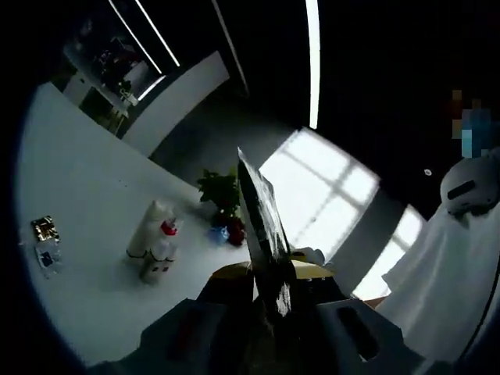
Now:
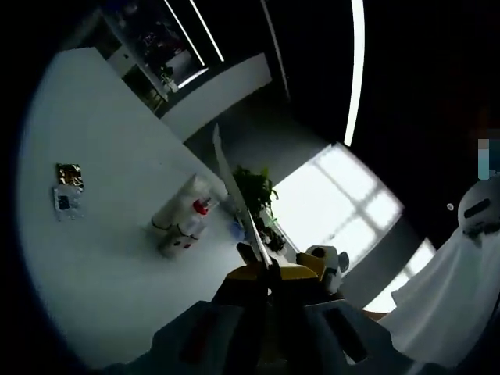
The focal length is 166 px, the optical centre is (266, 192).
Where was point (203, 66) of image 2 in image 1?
[160, 74]
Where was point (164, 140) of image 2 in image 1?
[128, 160]
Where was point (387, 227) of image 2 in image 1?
[367, 201]
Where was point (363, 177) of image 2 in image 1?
[335, 157]
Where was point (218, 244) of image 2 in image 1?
[200, 253]
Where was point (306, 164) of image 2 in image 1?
[275, 153]
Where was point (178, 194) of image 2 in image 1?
[144, 222]
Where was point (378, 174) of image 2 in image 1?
[350, 152]
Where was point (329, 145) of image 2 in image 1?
[295, 131]
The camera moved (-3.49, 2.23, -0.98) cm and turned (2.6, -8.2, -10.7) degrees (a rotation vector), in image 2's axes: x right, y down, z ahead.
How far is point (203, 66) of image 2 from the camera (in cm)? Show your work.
Same point in image 1: (160, 74)
Lens distortion: too large to triangulate
Depth ~ 426.7 cm
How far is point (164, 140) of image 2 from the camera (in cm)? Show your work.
Same point in image 1: (128, 160)
Lens distortion: too large to triangulate
Depth ~ 76.6 cm
